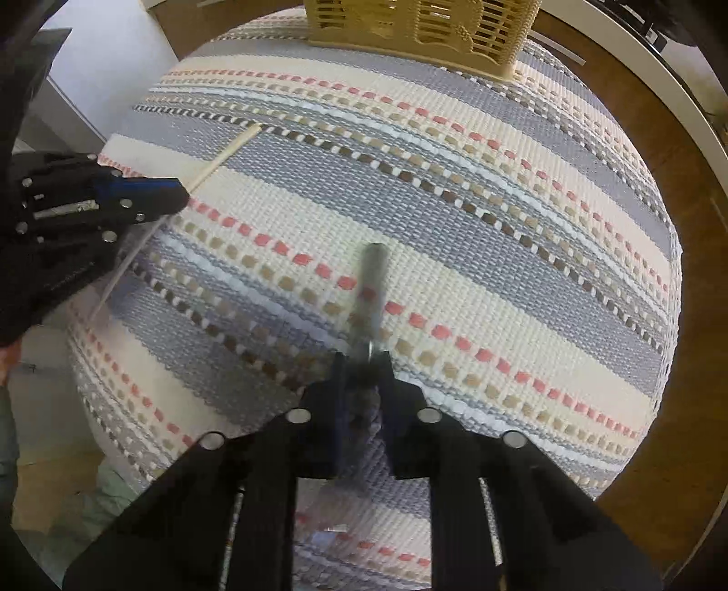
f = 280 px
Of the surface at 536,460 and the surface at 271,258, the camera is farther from the surface at 271,258.
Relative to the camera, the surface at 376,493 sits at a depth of 10.4 centimetres.
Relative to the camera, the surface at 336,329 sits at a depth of 11.9 centimetres.
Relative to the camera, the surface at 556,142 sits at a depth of 13.7 centimetres.
